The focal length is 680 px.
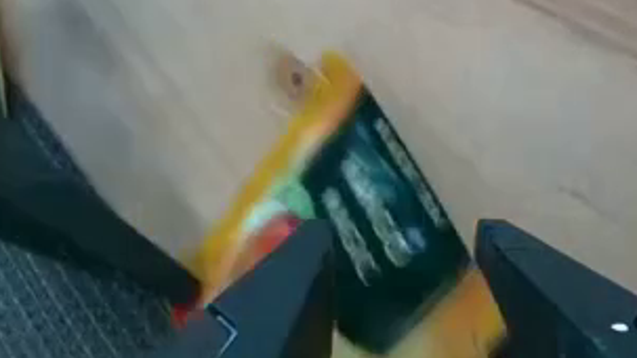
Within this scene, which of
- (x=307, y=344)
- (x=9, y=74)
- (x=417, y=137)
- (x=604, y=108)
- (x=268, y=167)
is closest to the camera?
(x=307, y=344)

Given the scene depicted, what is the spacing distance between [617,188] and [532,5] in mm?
34

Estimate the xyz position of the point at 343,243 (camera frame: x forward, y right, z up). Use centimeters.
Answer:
(13.3, 0.5, -1.2)

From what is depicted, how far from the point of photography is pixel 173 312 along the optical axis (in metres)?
0.166

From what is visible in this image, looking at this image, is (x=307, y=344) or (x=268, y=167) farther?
(x=268, y=167)

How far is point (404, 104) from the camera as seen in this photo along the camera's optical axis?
128 mm

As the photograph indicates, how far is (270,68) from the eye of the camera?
0.489 feet

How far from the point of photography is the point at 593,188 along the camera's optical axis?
107 millimetres

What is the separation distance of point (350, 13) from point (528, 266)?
70 millimetres

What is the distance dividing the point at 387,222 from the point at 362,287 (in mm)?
14

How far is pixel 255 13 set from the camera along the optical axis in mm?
152

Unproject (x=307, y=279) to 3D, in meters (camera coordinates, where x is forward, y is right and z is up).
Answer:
(0.083, -0.001, -0.012)

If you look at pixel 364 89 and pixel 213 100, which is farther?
pixel 213 100

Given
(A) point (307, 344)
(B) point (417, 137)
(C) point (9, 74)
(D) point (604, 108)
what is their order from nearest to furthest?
(A) point (307, 344) → (D) point (604, 108) → (B) point (417, 137) → (C) point (9, 74)

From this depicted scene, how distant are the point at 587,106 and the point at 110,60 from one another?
0.413 feet

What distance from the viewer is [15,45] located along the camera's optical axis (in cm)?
21.3

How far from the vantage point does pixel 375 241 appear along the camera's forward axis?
0.129 metres

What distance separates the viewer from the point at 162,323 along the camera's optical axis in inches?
6.62

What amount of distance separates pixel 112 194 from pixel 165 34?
1.74 inches

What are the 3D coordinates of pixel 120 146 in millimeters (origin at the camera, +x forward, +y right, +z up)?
(180, -51, 9)

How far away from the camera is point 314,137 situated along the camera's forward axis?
14.0cm

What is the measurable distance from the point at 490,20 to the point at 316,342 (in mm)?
66

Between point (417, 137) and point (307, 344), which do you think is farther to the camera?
point (417, 137)
